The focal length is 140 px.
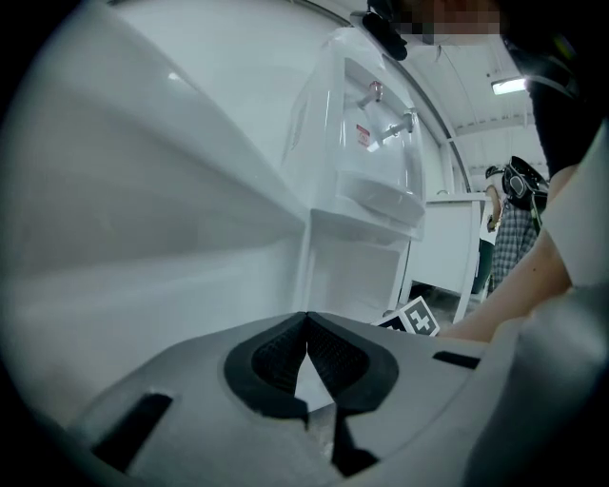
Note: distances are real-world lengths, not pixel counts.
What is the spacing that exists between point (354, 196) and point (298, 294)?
157 millimetres

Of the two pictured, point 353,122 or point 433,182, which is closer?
point 353,122

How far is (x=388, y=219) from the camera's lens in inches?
8.04

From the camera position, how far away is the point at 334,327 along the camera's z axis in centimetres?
8.1

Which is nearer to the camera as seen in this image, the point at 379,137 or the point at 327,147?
the point at 327,147

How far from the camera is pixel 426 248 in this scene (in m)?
0.823

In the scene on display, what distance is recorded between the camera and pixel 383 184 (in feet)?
0.540

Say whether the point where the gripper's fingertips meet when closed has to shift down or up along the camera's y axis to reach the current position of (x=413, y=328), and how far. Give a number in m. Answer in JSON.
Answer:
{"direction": "down", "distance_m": 0.068}

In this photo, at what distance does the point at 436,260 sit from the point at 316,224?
3.391ft

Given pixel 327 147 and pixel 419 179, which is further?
pixel 419 179

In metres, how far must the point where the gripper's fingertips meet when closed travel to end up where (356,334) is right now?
0.044

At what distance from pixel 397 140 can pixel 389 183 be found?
206 millimetres

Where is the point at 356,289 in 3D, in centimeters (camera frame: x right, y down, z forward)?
(10.2, 9.3, 26.9)

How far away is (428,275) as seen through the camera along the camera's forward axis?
0.792m

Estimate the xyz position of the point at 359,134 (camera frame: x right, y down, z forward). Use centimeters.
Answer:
(9.7, -19.5, 21.2)

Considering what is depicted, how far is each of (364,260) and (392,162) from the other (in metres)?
0.216

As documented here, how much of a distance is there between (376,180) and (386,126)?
0.209 meters

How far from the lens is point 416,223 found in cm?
23.7

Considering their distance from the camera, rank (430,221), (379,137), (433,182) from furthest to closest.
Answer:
(433,182) → (430,221) → (379,137)

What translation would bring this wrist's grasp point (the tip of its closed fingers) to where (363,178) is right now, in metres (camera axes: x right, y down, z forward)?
(0.065, -0.135, 0.054)

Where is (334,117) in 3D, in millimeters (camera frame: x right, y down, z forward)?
(45, -190, 173)

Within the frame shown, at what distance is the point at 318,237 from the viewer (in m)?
0.210

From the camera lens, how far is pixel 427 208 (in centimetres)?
82.5

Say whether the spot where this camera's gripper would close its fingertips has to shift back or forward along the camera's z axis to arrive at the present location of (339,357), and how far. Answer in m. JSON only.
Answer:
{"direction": "back", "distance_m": 0.040}

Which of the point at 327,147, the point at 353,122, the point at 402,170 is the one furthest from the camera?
the point at 402,170

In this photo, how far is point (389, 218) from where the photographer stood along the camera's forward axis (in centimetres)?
20.5

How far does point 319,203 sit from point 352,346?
0.464ft
